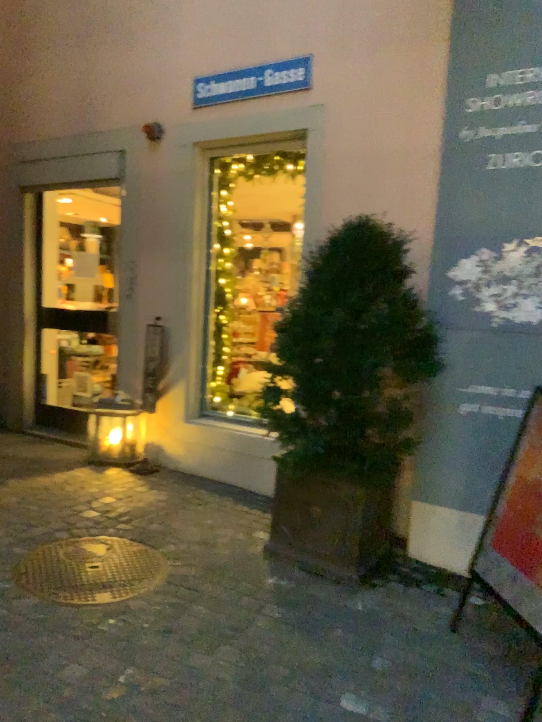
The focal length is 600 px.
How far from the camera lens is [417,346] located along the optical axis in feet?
9.82

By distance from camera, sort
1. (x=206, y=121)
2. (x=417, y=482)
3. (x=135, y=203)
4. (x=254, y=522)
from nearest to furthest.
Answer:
(x=417, y=482) → (x=254, y=522) → (x=206, y=121) → (x=135, y=203)

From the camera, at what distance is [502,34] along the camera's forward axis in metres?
3.15

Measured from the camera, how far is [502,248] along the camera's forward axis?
3150 millimetres

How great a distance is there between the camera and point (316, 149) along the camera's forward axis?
3852 mm

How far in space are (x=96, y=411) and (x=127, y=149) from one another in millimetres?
2049

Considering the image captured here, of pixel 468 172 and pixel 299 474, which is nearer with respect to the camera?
pixel 299 474

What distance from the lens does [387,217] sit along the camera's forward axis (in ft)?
11.8

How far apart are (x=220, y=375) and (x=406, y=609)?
2.32 m

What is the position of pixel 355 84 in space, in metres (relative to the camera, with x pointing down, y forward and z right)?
(-1.64, 3.68, 0.52)

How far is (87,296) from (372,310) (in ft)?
8.82

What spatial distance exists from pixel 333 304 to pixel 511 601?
1.47 metres

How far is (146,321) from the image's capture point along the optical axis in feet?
15.1

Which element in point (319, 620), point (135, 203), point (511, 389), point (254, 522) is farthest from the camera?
point (135, 203)

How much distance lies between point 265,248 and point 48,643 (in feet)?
9.63

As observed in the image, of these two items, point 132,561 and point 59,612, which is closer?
point 59,612

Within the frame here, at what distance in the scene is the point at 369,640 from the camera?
2.50 meters

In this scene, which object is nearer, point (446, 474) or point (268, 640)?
point (268, 640)

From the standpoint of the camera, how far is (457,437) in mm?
3277

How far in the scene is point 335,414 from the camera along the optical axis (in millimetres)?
2773

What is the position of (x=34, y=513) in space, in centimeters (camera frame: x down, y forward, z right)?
(90, 340, -133)

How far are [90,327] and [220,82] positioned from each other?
2.09 metres

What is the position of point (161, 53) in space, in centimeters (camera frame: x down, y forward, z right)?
(-220, 443, -80)
